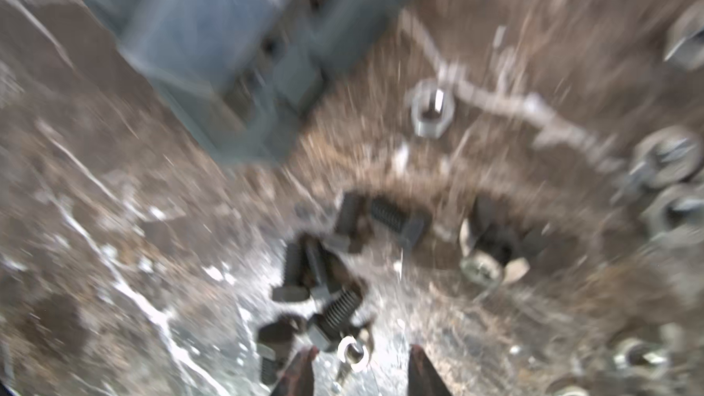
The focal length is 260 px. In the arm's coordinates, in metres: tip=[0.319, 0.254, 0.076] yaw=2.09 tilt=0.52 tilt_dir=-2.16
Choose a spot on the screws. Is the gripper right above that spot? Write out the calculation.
Screws: pixel (338, 311)
Spot straight below the gripper: (387, 303)
Error right in the picture ~ -0.026 m
Error up in the picture ~ -0.001 m
Picture right, in the arm's axes = (cos(yaw), sin(yaw)) = (cos(2.09), sin(2.09)) = (-0.496, 0.868)
Picture up, in the arm's axes = (-sin(yaw), cos(yaw)) = (-0.868, -0.496)
Move = error right * picture right + error up * picture up = -0.026 * (-0.496, 0.868) + (-0.001) * (-0.868, -0.496) = (0.014, -0.022) m
Target = tip + move = (0.319, 0.254) + (0.014, -0.022) = (0.333, 0.232) m
Length of the move = sqrt(0.014**2 + (-0.022)**2) = 0.026 m
Lined up (within 0.02 m)? 0.026 >= 0.02, so no
